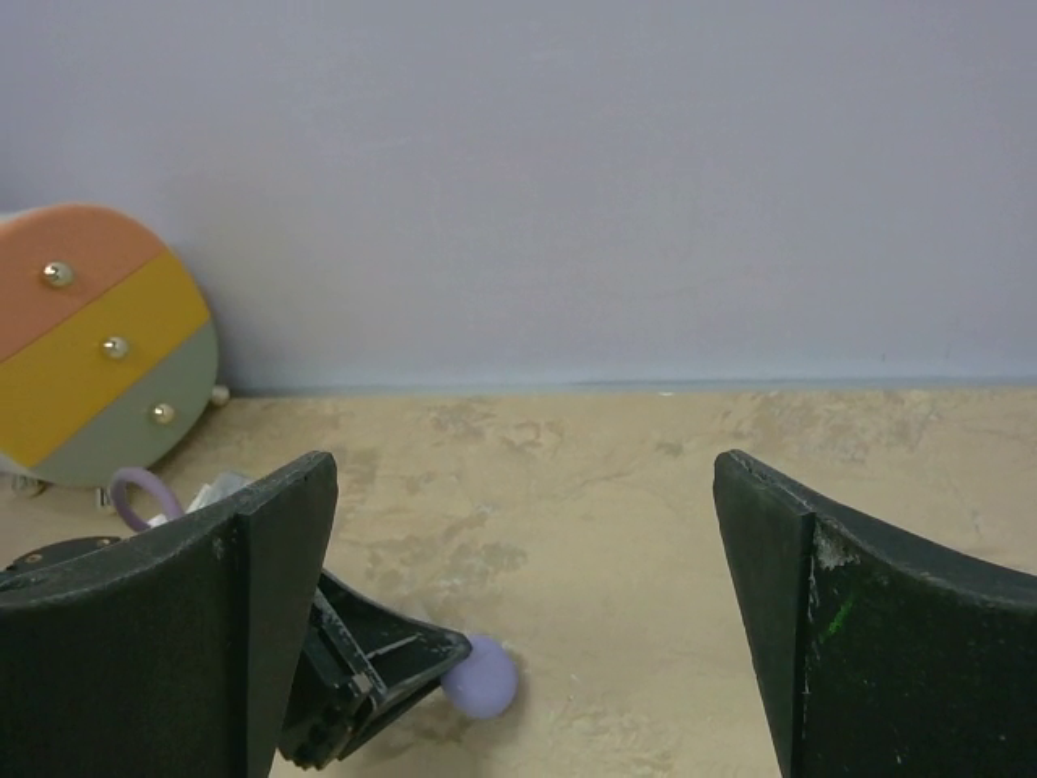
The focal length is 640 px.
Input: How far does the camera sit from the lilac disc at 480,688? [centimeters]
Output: It's about 37.4 centimeters away.
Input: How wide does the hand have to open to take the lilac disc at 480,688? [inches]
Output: Approximately 1.4 inches.
